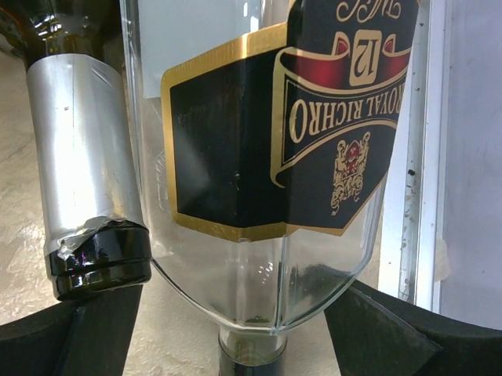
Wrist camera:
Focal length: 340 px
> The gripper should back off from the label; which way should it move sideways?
left
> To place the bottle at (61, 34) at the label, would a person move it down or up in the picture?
down
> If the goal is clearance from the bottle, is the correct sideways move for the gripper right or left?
right
